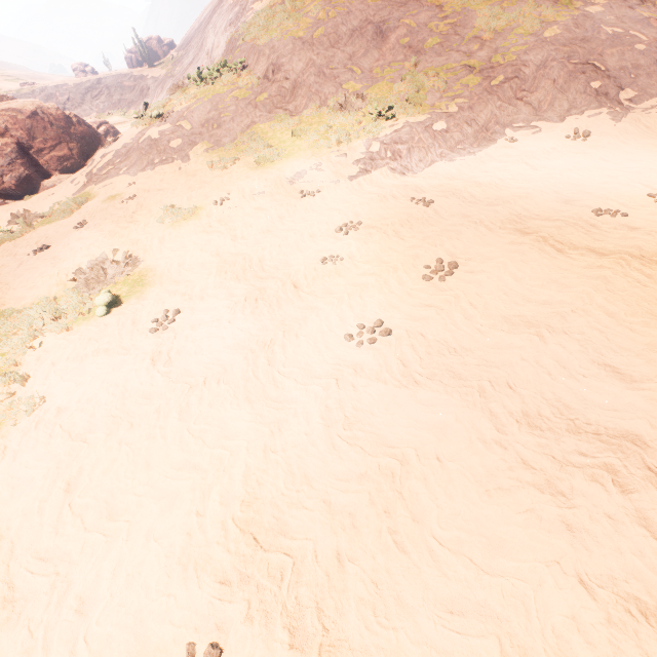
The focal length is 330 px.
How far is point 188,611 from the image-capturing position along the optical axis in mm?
2826

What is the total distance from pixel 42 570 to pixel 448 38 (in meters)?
18.0

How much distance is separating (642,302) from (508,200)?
14.0 ft

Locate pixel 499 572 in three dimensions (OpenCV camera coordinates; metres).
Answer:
(1.43, 2.05, 2.76)

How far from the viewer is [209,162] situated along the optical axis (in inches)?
434

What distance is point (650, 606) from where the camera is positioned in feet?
8.07

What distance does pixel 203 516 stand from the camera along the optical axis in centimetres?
343

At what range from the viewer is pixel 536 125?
11.2 metres

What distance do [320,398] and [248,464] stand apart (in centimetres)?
118

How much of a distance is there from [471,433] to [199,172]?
11.5 metres

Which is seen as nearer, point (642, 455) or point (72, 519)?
point (642, 455)

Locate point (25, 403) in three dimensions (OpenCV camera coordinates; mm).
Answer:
(-4545, 1130, 4922)

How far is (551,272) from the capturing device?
5.78 metres

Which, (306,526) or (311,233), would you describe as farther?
(311,233)

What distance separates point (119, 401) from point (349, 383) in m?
3.36

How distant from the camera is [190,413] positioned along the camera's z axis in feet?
14.7

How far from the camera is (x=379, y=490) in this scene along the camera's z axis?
11.2ft

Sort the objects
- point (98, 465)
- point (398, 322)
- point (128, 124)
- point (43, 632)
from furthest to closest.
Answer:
point (128, 124), point (398, 322), point (98, 465), point (43, 632)

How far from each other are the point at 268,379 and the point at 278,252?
12.0 ft

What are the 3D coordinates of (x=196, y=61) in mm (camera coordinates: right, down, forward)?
(-13929, -28238, 34688)

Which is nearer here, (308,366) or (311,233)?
(308,366)

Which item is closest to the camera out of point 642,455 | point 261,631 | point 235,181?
point 261,631

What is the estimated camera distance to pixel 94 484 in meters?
3.87
